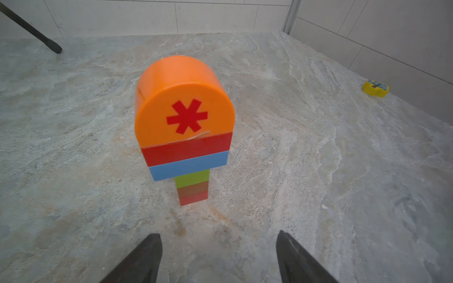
(1) How should I move — left/right, up/down — so the gripper aims at the red asterisk? A rough figure will do.
Solution: 0.02 m left, 0.06 m up.
(2) Question for the scene: gripper goes 0.04 m ahead in its facing direction — is the red asterisk still beyond it?
Solution: No.
